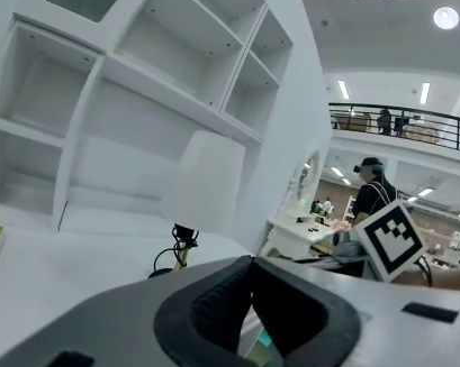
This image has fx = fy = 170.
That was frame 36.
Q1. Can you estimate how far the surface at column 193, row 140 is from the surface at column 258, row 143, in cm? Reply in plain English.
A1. 57cm

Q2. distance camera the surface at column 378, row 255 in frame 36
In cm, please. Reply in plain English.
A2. Depth: 12cm.

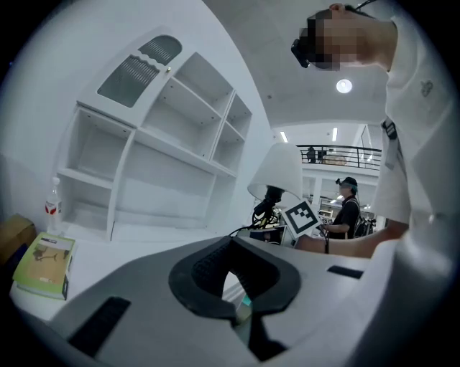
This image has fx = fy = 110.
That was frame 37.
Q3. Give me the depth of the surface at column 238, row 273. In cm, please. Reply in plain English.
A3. I'd say 9cm.

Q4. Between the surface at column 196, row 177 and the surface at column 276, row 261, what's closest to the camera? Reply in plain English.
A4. Going with the surface at column 276, row 261.

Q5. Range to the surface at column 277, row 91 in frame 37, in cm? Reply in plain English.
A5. It's about 357cm away.

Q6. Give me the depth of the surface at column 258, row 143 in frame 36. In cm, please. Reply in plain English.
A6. 82cm from the camera.

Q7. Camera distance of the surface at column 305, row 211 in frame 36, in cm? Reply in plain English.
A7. 206cm.

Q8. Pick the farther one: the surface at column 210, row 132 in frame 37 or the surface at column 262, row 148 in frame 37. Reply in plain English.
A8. The farther one is the surface at column 262, row 148 in frame 37.

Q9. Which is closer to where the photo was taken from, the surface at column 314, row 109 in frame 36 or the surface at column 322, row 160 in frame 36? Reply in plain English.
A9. That would be the surface at column 314, row 109 in frame 36.

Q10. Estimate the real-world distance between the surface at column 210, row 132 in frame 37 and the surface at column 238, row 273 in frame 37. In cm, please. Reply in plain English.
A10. Around 77cm, point to point.

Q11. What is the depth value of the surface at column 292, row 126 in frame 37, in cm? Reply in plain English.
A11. Estimated at 430cm.

